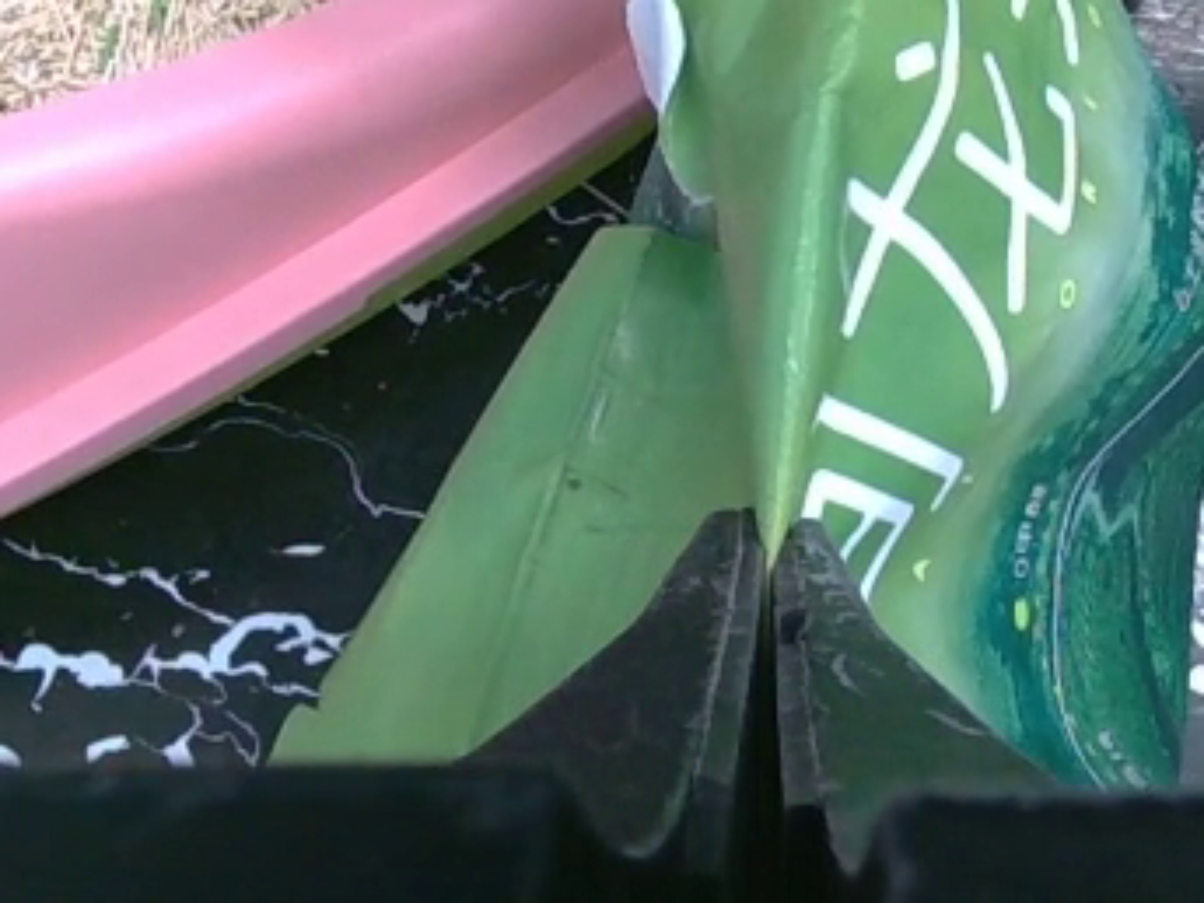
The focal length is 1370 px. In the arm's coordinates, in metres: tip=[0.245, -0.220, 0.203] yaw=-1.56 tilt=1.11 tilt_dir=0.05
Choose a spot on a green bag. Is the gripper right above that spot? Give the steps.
Green bag: pixel (960, 309)
Where the gripper would land: (834, 642)
Error right in the image: about 0.022 m
Error up in the image: about 0.031 m
Image right, in the arm's axes = (cos(yaw), sin(yaw)) = (cos(-1.56), sin(-1.56)) = (0.011, -1.000)
Image up, in the arm's axes = (-sin(yaw), cos(yaw)) = (1.000, 0.011)
Move = error right * image right + error up * image up = 0.022 * (0.011, -1.000) + 0.031 * (1.000, 0.011) = (0.031, -0.022) m
New position = tip + move = (0.245, -0.220) + (0.031, -0.022) = (0.276, -0.242) m
Distance to move = sqrt(0.031^2 + (-0.022)^2) = 0.038 m
Lined up (within 0.02 m)? 0.038 >= 0.02, so no
